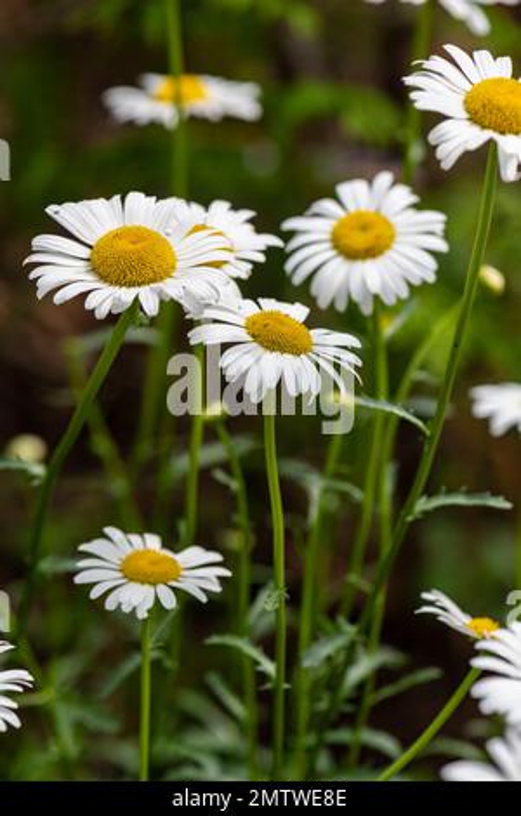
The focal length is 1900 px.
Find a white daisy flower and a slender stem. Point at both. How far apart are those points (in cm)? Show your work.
White daisy flower: pixel (127, 256), depth ≈ 41.2 cm
Slender stem: pixel (278, 591), depth ≈ 41.8 cm
Gap in the image plane ≈ 8.0 cm
Depth gap = 41.8 - 41.2 = 0.6 cm
Straight-line distance = √(gap in the image plane² + depth gap²) = √(8.0² + 0.6²) = 8.0 cm
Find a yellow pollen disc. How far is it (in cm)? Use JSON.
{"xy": [132, 257], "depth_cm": 41.1}
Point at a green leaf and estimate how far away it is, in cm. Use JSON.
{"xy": [459, 502], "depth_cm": 44.0}
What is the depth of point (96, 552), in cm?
43.7
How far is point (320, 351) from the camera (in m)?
0.413
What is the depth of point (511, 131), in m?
0.418
